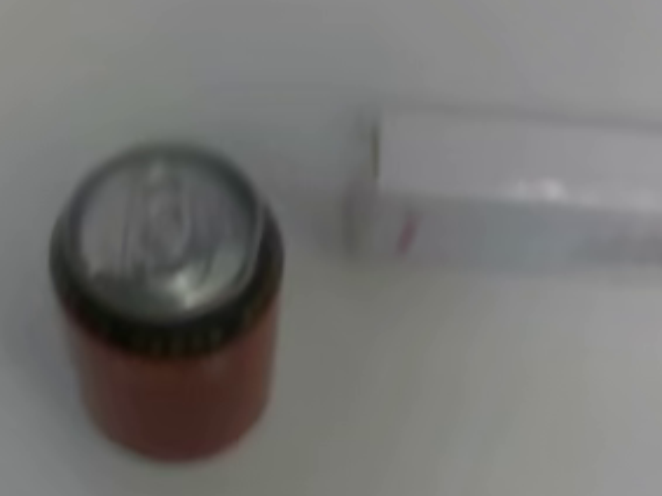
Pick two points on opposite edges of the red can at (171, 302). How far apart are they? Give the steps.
True size ≈ 5.8 cm
Edge pixels: (61, 302), (277, 302)
Size in pixels = 277 - 61 = 216 px
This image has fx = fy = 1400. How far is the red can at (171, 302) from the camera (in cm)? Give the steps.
Distance from the camera = focal length · true size / size in pixels = 1400 · 5.8 / 216 = 37.6 cm
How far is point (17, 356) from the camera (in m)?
0.478
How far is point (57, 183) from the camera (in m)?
0.506
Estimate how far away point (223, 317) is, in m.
0.370
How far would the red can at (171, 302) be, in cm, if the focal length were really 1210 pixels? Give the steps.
Distance from the camera = focal length · true size / size in pixels = 1210 · 5.8 / 216 = 32.5 cm
